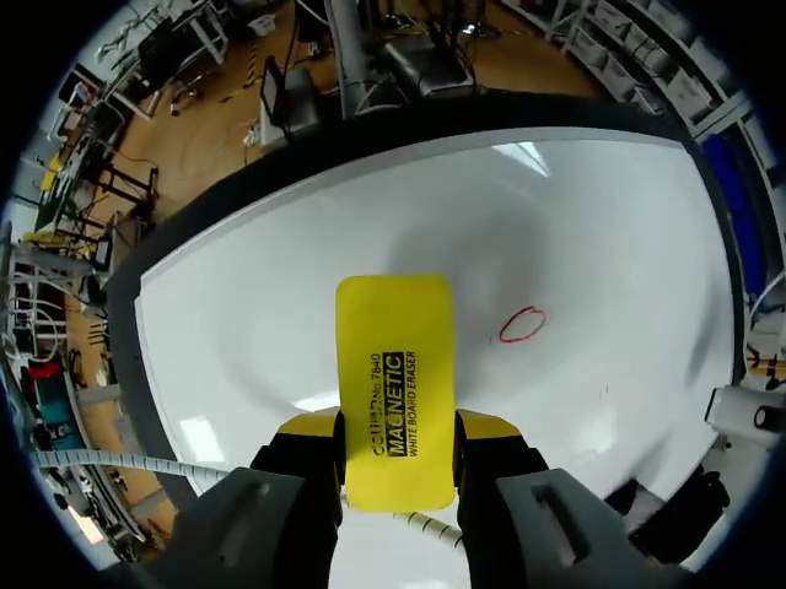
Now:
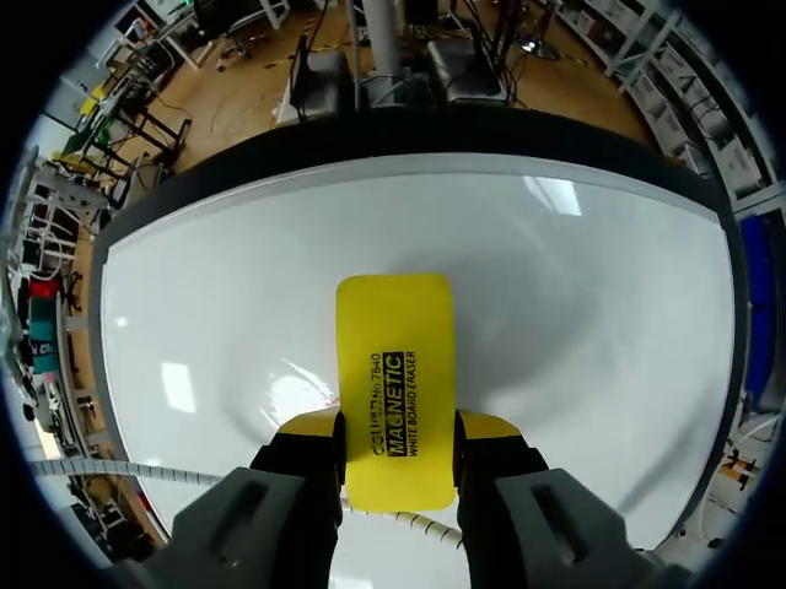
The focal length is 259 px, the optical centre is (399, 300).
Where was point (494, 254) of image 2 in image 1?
[572, 191]
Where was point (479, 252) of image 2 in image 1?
[564, 190]
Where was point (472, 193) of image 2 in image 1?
[545, 154]
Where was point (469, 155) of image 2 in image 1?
[532, 129]
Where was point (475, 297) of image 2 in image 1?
[573, 218]
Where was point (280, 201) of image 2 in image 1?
[410, 169]
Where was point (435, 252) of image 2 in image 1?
[542, 193]
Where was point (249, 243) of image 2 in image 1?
[391, 206]
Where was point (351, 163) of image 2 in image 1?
[459, 138]
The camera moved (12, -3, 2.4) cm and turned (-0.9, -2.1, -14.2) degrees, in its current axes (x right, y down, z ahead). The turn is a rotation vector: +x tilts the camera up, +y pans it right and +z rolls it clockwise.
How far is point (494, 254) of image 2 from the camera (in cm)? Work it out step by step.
Match in image 1: (572, 191)
Lens distortion: too large to triangulate
Depth by eye ~ 14.3 cm
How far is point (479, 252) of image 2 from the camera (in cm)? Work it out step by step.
Match in image 1: (564, 190)
Lens distortion: too large to triangulate
Depth by eye ~ 14.3 cm
